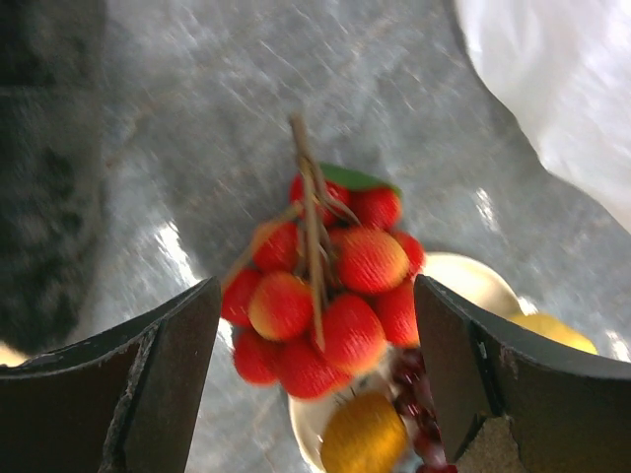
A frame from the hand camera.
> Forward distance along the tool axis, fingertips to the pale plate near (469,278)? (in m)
0.087 metres
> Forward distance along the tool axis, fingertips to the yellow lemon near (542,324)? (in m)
0.048 metres
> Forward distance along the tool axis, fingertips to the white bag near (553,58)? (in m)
0.110 metres
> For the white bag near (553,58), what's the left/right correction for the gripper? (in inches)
right by 4.7 inches
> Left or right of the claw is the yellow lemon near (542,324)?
right
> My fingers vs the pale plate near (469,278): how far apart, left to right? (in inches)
right by 4.6 inches
